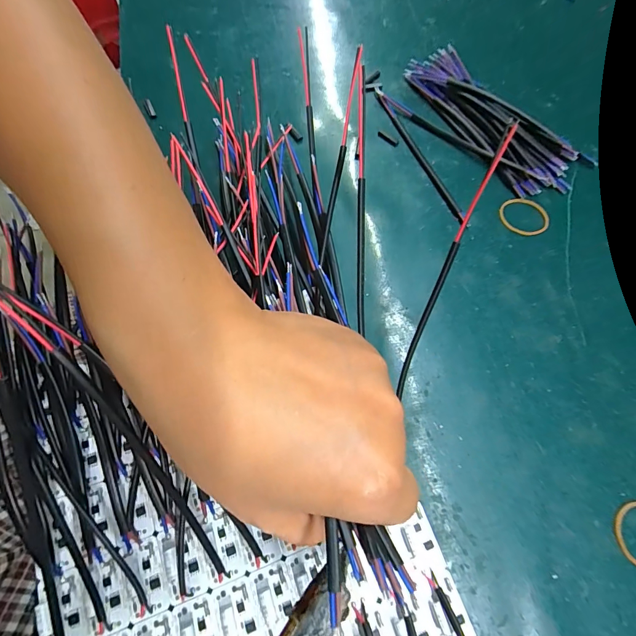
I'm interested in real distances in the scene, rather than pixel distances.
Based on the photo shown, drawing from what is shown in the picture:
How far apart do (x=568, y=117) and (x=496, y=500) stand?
305 millimetres

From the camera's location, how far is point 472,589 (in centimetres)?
18.7

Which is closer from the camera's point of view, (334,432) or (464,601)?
(334,432)

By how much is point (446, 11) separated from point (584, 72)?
136 millimetres

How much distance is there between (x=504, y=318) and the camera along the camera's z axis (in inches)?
9.27

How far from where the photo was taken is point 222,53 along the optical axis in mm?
311

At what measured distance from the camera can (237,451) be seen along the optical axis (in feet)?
0.375

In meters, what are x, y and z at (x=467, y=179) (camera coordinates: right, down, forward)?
(0.114, -0.106, 0.272)

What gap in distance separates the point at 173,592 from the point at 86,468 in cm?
8.0

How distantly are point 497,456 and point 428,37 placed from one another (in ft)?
1.174

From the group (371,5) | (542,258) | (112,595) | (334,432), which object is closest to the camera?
(334,432)

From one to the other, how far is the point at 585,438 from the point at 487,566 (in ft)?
0.312

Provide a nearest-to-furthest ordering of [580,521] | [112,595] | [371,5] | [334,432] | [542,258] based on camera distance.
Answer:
1. [334,432]
2. [112,595]
3. [580,521]
4. [542,258]
5. [371,5]

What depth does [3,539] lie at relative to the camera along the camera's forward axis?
0.188 meters

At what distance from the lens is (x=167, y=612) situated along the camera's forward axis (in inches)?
7.01

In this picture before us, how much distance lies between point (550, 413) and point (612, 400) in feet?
0.137

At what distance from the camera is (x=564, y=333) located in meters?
0.233

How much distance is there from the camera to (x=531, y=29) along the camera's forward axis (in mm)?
333

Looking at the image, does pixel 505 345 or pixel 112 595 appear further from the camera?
pixel 505 345

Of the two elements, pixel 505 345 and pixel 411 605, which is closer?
pixel 411 605

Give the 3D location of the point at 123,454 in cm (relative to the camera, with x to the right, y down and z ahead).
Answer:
(-10.9, 7.7, 19.9)

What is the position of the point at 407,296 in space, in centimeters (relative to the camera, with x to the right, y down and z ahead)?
(6.0, -1.5, 23.8)

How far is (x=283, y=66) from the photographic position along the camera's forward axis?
12.03 inches
